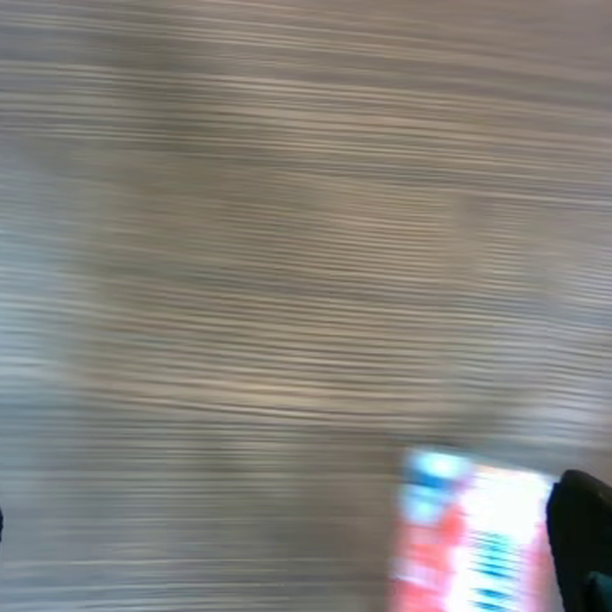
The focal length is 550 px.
Q1. How much higher or lower than the tool line is the red packet, as seen by the wrist camera?
A1. Down 7.0 centimetres.

Q2. Check: the red packet lies to the left of the end effector?
A2. Nope.

Q3. tcp to the red packet along the approach axis, how far
A3. 4.5 centimetres.

